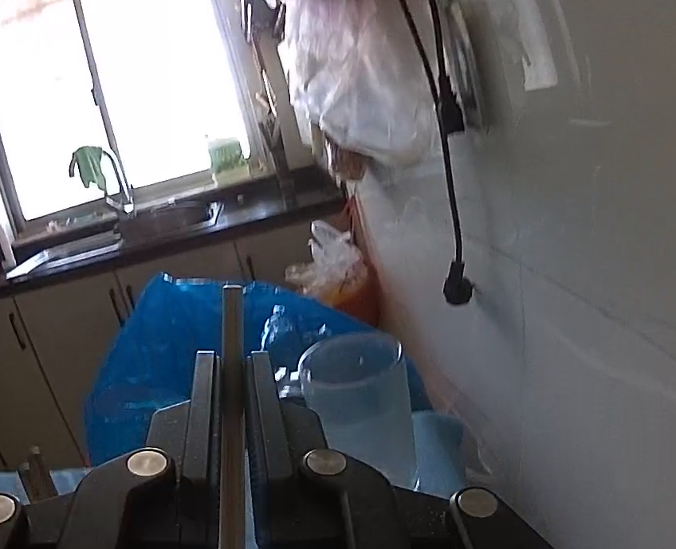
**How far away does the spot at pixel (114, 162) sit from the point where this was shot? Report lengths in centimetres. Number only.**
163.9

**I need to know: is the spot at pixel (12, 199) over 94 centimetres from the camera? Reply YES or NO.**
YES.

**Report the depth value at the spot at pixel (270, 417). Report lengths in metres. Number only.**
0.097

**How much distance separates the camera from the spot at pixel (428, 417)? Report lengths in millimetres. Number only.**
523

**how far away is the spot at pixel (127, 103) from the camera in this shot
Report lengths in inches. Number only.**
69.7

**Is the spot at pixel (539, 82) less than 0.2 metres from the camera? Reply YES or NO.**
NO.

